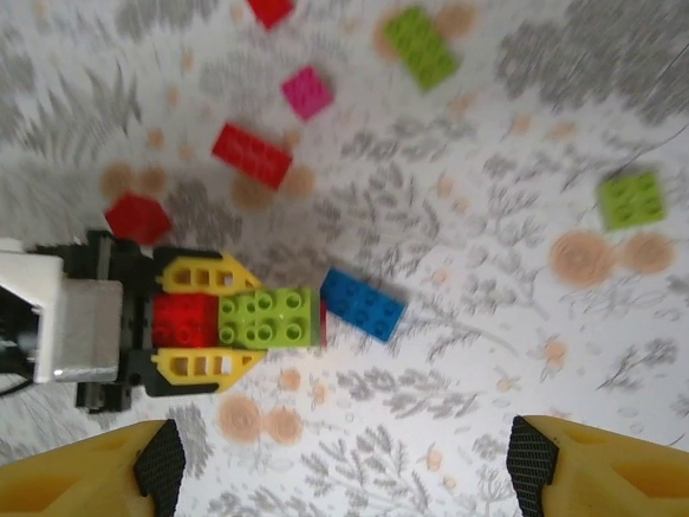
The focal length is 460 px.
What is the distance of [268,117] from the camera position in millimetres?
397

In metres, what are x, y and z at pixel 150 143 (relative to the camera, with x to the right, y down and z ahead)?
(-0.182, -0.108, 0.432)

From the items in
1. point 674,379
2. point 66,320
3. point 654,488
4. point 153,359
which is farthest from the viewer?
point 674,379

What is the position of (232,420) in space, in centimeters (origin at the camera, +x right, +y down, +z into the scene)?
(-9.5, 13.7, 38.7)

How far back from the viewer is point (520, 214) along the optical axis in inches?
13.10

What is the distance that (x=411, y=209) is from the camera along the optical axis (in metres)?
0.356

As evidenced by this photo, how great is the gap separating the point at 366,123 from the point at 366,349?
0.179 metres

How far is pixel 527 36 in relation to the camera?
0.340m

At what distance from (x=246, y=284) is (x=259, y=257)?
0.113m

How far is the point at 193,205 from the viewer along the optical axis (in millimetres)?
413

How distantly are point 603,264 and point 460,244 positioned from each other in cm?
9.7

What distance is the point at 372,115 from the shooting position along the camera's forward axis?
1.215 ft

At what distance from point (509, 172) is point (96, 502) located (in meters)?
0.330

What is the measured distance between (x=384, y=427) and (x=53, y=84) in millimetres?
470

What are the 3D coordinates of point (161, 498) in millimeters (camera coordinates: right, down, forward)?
(-34, 44, 84)

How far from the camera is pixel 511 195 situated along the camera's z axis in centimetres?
33.5

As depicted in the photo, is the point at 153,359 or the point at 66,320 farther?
the point at 153,359

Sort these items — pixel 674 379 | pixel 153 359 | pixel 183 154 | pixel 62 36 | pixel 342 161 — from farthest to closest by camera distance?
1. pixel 62 36
2. pixel 183 154
3. pixel 342 161
4. pixel 674 379
5. pixel 153 359

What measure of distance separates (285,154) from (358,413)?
21.2cm

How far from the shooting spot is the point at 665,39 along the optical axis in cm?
31.3

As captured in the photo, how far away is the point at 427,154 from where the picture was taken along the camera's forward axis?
355 millimetres
